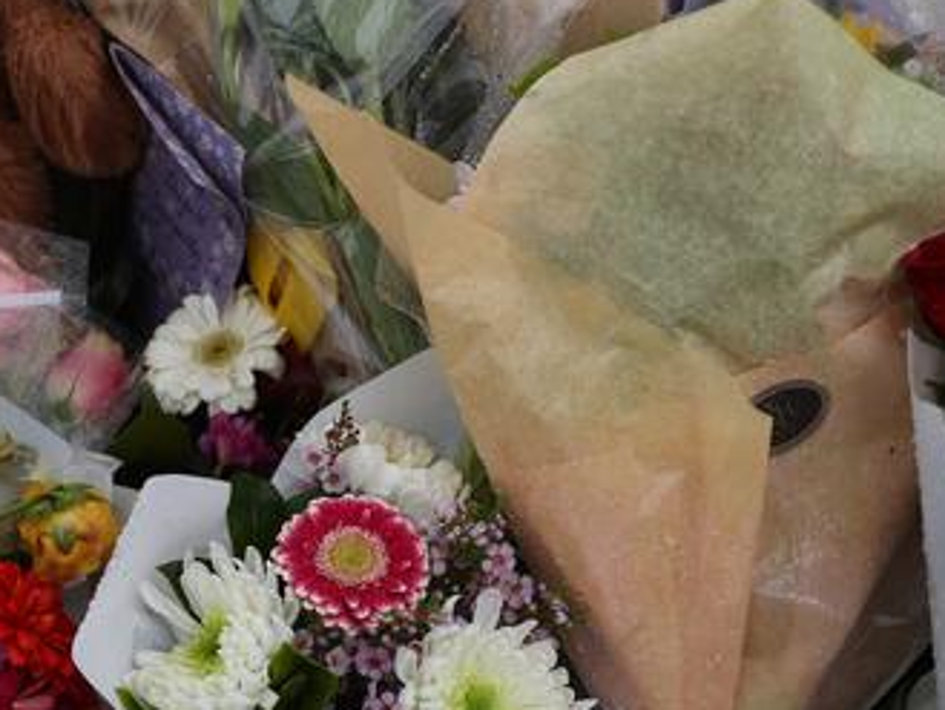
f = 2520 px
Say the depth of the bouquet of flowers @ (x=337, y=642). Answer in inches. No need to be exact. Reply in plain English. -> Along the camera's viewing axis, the bouquet of flowers @ (x=337, y=642) is 49 inches out.
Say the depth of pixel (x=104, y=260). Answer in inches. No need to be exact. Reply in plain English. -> Along the camera's viewing axis, pixel (x=104, y=260) is 62 inches out.
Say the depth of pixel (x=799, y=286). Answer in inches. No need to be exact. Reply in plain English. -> Along the camera's viewing axis, pixel (x=799, y=286) is 49 inches out.
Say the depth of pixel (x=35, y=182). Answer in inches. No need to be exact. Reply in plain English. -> Along the camera's viewing axis, pixel (x=35, y=182) is 60 inches out.
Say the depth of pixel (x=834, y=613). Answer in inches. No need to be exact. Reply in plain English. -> Along the camera's viewing axis, pixel (x=834, y=613) is 51 inches out.
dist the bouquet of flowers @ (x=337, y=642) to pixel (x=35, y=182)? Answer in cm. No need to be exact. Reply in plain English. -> The estimated distance from pixel (x=35, y=182) to the bouquet of flowers @ (x=337, y=642) is 42 centimetres.
